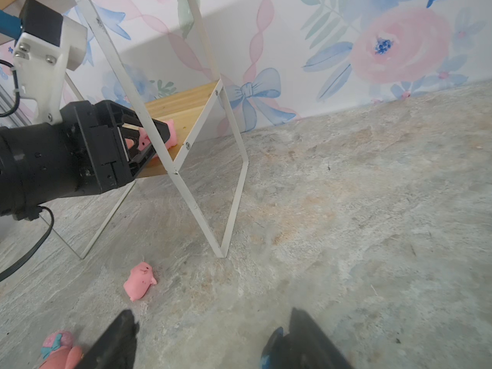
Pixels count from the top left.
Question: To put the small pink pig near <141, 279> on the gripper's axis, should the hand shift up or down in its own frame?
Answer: Shift down.

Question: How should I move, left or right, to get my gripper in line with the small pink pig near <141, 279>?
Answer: Left, judging by the image.

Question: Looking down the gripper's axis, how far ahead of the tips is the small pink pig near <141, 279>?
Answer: Estimated 19.6 centimetres.

